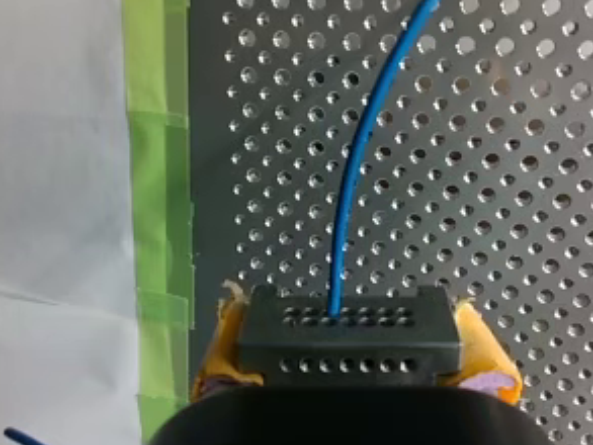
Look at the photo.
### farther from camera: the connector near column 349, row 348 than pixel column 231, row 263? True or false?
False

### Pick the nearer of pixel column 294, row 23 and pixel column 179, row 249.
pixel column 294, row 23

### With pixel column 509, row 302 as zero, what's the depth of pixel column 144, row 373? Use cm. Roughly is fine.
10

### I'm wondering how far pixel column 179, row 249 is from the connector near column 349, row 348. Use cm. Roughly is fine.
31

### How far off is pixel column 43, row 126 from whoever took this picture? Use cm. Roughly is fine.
41

